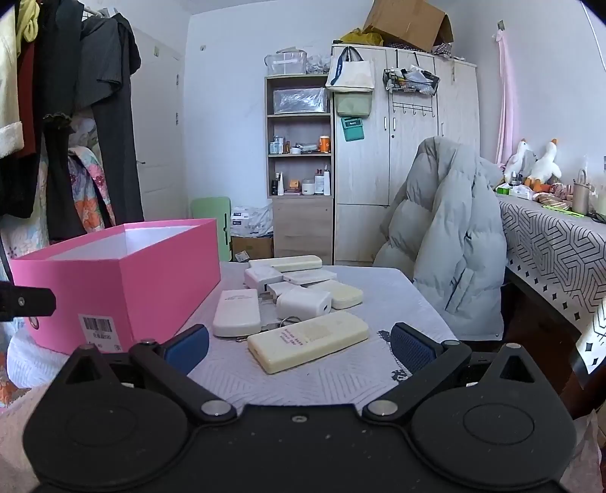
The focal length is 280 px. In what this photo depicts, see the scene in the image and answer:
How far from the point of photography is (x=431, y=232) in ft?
2.35

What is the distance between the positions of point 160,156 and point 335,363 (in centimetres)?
228.2

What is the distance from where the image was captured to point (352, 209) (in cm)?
201.6

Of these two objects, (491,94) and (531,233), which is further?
(491,94)

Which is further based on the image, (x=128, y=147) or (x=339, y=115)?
(x=339, y=115)

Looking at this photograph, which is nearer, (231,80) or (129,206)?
(129,206)

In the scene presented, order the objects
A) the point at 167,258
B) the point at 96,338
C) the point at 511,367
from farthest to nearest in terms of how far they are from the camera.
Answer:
the point at 167,258 → the point at 96,338 → the point at 511,367

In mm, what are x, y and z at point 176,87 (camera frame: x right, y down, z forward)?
(-1097, -1596, 2022)

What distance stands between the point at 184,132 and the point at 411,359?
8.957ft

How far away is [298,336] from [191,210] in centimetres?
251.8

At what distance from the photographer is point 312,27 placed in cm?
179.5

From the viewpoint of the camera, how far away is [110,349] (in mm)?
221

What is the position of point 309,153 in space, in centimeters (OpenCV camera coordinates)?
(8.6, -83.1, 200.7)

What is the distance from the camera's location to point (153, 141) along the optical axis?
1845 mm

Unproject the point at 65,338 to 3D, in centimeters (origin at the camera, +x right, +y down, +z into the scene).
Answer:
(-25.2, 8.0, 22.2)

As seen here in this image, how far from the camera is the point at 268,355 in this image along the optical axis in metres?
0.25

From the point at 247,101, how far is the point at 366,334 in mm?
2376

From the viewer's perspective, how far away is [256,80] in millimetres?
2023

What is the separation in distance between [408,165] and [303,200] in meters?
0.82

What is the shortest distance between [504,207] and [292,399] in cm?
84.6

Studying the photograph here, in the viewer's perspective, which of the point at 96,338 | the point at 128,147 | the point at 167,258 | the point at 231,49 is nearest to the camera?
the point at 96,338

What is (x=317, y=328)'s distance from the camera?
0.953 feet

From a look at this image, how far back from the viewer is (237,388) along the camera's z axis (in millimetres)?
220
